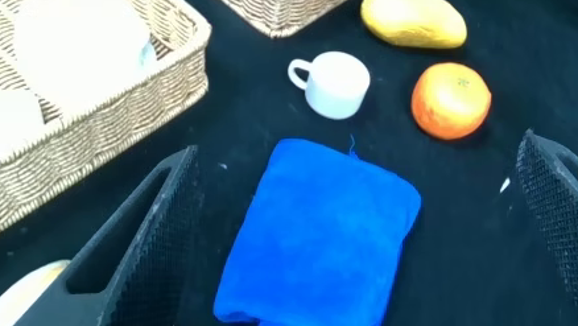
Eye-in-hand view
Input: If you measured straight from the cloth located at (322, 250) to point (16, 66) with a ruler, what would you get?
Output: I'd say 30.2 cm.
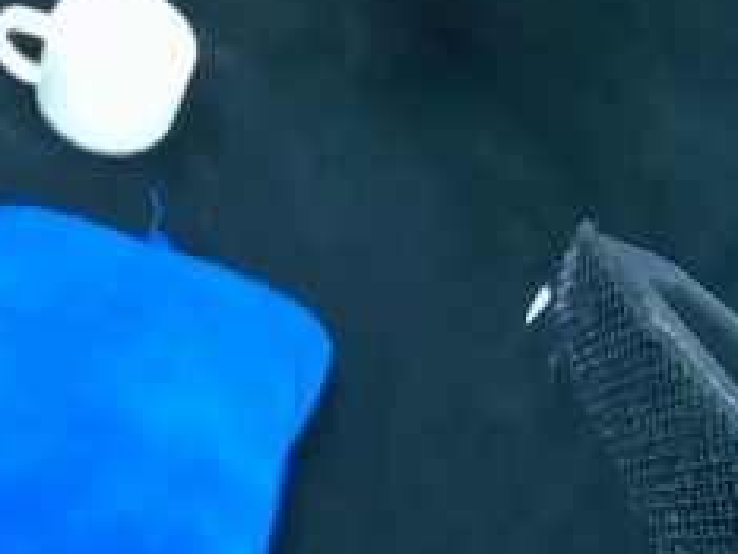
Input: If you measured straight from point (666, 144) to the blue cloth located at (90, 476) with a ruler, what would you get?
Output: I'd say 33.7 cm.
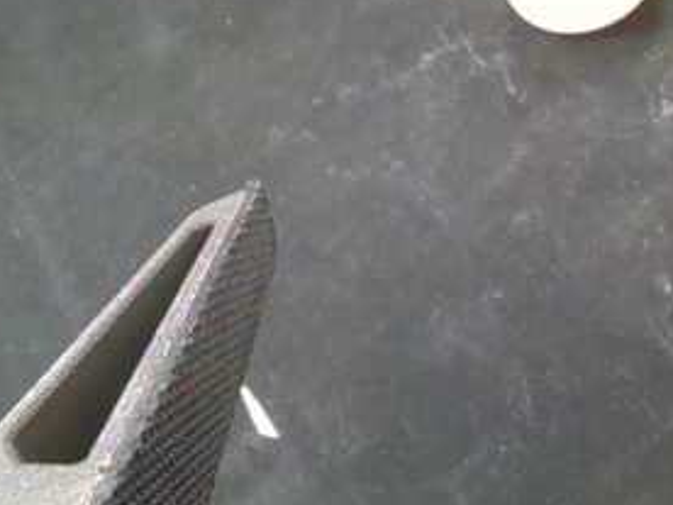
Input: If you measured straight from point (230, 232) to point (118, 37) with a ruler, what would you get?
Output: I'd say 26.7 cm.
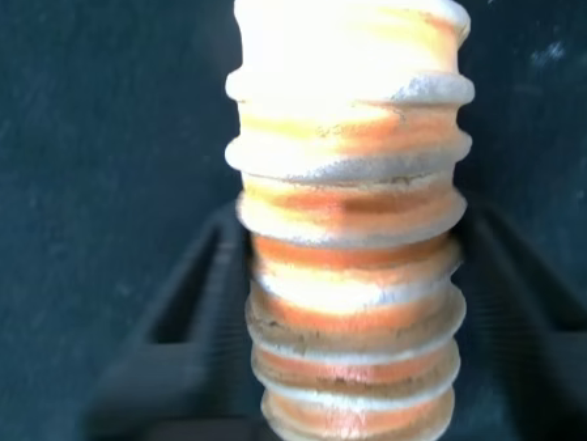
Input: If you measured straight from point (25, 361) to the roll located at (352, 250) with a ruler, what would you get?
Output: I'd say 12.9 cm.
